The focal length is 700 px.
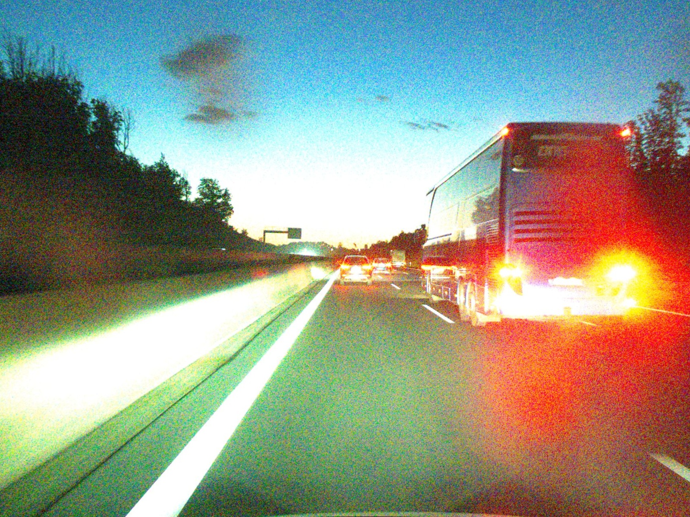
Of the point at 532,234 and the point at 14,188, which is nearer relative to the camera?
the point at 532,234

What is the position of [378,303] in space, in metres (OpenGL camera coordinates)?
(1.11, -1.42, -23.01)

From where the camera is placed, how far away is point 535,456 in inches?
211

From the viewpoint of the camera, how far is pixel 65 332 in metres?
6.10

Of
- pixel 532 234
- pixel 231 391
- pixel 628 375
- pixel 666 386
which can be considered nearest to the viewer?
pixel 231 391

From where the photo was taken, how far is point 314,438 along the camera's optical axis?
581 cm

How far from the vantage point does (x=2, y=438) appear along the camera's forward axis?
478 centimetres

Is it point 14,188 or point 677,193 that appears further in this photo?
point 677,193

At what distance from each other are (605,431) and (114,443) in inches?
167

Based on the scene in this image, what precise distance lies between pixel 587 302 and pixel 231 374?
21.0 feet

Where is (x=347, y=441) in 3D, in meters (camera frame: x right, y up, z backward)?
(0.02, -1.44, -5.78)

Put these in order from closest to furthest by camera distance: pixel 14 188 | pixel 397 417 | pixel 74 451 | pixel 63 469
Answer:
pixel 63 469
pixel 74 451
pixel 397 417
pixel 14 188

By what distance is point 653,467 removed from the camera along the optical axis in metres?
5.12

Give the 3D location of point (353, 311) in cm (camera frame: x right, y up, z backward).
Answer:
(23, -138, -1902)

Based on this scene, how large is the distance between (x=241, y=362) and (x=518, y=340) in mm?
5572

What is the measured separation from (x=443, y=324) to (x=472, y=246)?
1.86 m

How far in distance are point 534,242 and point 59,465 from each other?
28.4 ft

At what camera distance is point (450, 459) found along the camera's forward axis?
5.31 meters

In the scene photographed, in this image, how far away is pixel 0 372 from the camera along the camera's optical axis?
196 inches

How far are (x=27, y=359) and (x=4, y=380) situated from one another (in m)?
0.36

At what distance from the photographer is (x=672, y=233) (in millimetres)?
77604

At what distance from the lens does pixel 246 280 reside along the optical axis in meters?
16.7

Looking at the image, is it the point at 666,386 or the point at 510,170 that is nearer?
the point at 666,386
